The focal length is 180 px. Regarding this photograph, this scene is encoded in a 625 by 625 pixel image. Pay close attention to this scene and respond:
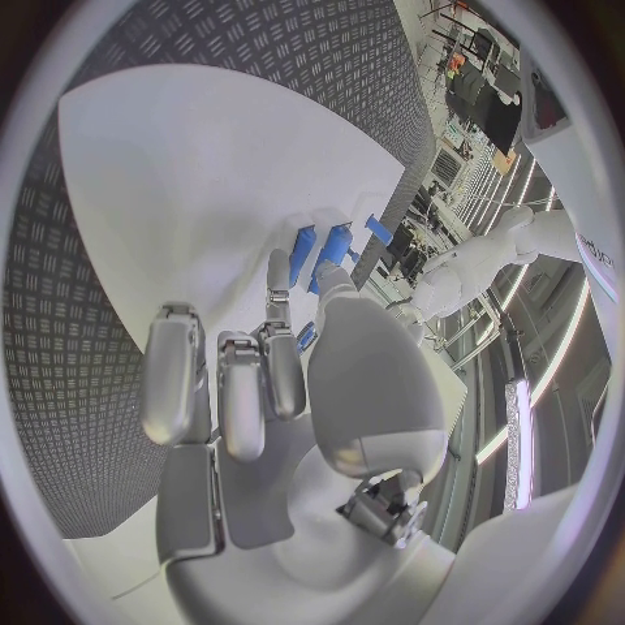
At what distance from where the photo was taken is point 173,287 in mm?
77

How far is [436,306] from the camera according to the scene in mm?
320

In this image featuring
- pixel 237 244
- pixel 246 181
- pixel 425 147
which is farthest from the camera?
pixel 425 147

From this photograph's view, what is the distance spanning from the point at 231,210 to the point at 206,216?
0.014m

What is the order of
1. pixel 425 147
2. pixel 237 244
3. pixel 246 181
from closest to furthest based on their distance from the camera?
pixel 246 181
pixel 237 244
pixel 425 147

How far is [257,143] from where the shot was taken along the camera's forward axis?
6.7cm

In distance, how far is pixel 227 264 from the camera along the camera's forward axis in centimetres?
10.0

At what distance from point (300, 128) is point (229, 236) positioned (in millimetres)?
63

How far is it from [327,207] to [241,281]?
90 mm

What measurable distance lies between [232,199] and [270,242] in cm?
4.4

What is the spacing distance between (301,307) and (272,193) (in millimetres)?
176

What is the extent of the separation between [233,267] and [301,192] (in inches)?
2.40

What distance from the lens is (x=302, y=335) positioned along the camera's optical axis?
1.162 feet

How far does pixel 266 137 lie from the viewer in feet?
0.223

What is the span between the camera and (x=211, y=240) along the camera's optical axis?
8.1 centimetres

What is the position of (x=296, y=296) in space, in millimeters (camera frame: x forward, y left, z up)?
(218, 13, 15)

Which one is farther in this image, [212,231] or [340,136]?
[340,136]

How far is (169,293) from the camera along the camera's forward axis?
0.077 metres

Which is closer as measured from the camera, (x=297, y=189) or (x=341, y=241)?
(x=297, y=189)

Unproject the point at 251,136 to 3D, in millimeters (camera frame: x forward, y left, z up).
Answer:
(63, 25, 64)

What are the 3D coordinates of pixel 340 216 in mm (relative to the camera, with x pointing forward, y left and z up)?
(155, -32, 71)

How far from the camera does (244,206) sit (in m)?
0.084
